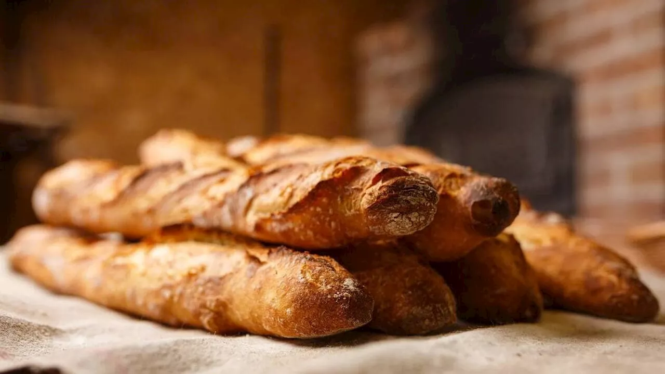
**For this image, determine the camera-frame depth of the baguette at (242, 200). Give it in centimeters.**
79.1 cm

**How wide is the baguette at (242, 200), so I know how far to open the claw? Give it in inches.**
2.1 in

